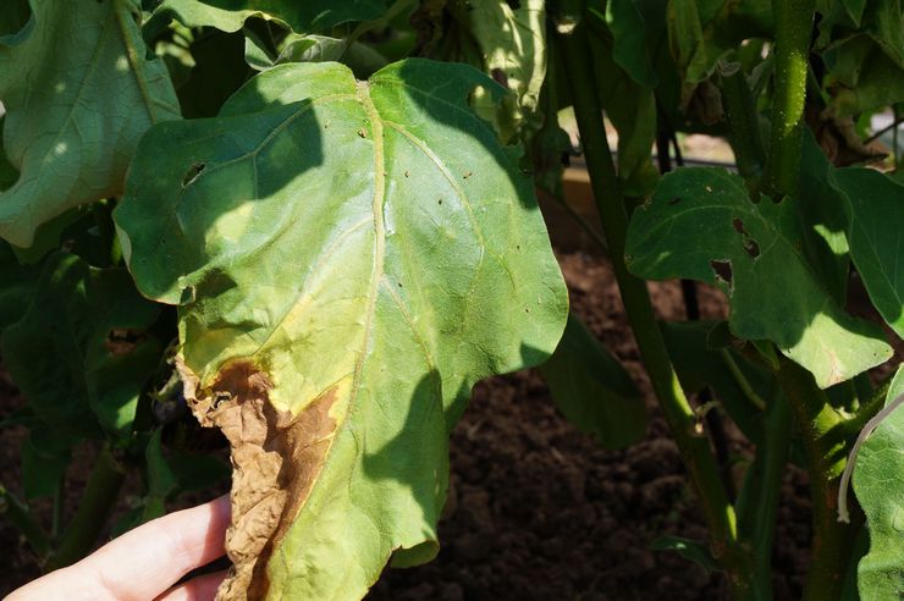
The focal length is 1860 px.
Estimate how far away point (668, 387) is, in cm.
100.3
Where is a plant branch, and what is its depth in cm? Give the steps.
Location: (645, 313)
Opposite edges: (557, 29), (738, 596)
Size in pixels = sqrt((738 - 557)**2 + (596 - 29)**2) = 595 px
Physical size ~ 32.1 cm
Depth = focal length * physical size / size in pixels = 1860 * 32.1 / 595 = 100.3 cm
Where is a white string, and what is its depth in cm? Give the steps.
Location: (856, 450)
Opposite edges: (838, 520), (898, 395)
Size in pixels = sqrt((898 - 838)**2 + (520 - 395)**2) = 139 px
Physical size ~ 6.2 cm
Depth = focal length * physical size / size in pixels = 1860 * 6.2 / 139 = 83.0 cm
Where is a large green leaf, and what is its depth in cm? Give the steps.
Location: (750, 269)
Opposite edges: (655, 191), (870, 367)
Size in pixels = sqrt((870 - 655)**2 + (367 - 191)**2) = 278 px
Physical size ~ 13.1 cm
Depth = focal length * physical size / size in pixels = 1860 * 13.1 / 278 = 87.6 cm
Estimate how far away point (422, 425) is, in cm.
81.0
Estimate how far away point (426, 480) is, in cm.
81.1
